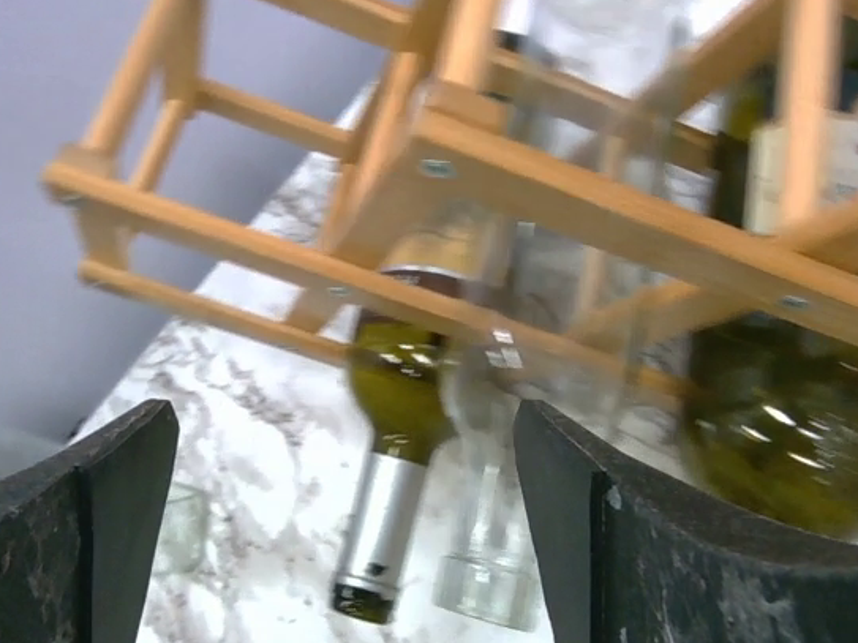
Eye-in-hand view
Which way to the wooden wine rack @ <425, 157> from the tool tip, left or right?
right
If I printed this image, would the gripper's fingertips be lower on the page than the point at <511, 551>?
no
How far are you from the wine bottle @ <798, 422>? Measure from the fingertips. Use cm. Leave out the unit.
16.0
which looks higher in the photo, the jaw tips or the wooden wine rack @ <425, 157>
the wooden wine rack @ <425, 157>
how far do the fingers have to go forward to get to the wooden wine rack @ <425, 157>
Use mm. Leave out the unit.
58
